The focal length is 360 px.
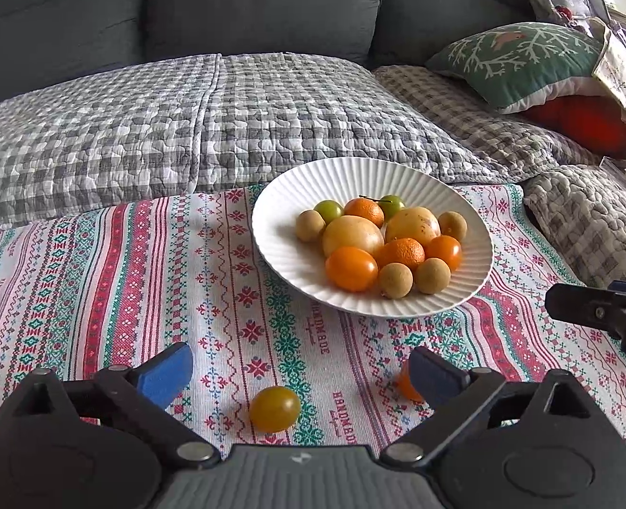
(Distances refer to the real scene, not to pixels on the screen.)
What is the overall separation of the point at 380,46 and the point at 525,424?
91.5 centimetres

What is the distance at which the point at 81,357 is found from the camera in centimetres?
21.7

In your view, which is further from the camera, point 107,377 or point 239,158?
point 239,158

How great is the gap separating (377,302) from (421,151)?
244 mm

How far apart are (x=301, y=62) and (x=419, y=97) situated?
0.843 ft

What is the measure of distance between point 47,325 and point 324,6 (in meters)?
0.819

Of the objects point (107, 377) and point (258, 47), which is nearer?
point (107, 377)

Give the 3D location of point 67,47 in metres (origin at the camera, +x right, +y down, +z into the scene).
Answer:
(-0.597, -0.518, 0.607)

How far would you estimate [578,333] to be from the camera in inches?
10.46

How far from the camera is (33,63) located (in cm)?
58.8

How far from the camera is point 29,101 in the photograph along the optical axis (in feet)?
1.816

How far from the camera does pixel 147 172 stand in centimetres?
34.7

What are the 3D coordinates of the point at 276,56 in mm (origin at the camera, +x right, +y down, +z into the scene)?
(-77, -434, 691)

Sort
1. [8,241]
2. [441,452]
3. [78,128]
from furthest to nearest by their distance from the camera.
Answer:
[78,128]
[8,241]
[441,452]

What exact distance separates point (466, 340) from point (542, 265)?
0.162 meters

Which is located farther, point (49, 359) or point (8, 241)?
point (8, 241)

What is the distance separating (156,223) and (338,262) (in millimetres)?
189

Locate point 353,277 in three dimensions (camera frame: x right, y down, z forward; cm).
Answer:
(2.9, 1.7, 25.2)

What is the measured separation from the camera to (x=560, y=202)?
368 millimetres

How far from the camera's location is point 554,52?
418mm

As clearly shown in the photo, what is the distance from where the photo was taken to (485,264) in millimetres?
271

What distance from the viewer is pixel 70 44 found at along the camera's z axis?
60.7 cm

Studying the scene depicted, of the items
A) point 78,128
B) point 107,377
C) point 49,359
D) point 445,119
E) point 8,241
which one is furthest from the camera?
point 445,119
